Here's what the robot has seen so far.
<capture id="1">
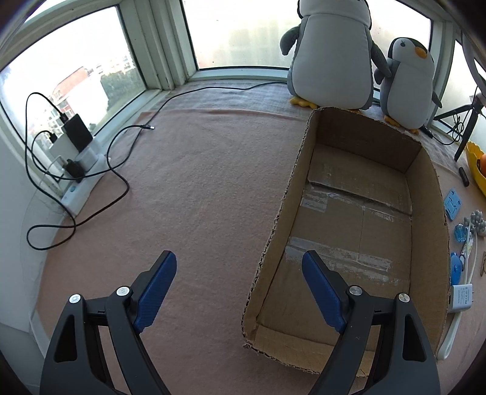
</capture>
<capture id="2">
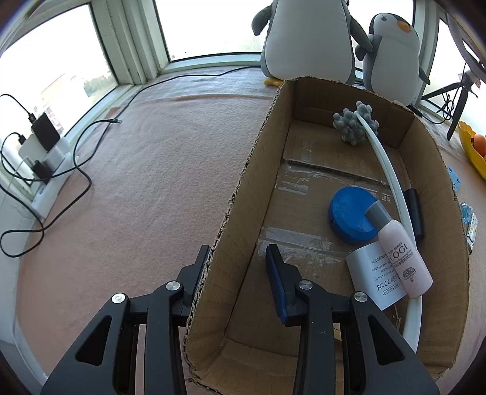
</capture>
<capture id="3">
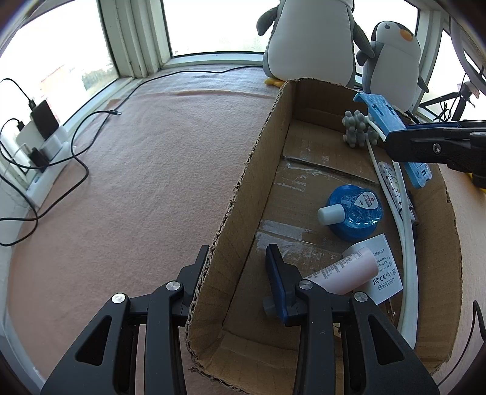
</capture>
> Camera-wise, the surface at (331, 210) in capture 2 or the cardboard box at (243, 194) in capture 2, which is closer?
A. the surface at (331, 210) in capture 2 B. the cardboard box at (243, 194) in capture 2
B.
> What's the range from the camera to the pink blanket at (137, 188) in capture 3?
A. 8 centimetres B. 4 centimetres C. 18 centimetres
C.
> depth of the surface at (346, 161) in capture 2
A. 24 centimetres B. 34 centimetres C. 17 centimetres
C.
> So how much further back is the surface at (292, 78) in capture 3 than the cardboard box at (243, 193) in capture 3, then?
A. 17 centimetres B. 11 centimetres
A.
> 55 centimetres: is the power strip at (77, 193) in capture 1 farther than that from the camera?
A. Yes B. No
B.
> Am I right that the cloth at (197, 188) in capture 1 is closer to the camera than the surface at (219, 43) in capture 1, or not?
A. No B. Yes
B.
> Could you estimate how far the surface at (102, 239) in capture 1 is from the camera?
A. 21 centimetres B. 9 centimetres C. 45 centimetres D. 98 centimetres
A.
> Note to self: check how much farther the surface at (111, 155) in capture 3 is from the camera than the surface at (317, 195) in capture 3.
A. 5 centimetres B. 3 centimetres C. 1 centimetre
A.
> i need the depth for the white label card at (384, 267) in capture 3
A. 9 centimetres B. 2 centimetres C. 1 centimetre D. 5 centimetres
A.
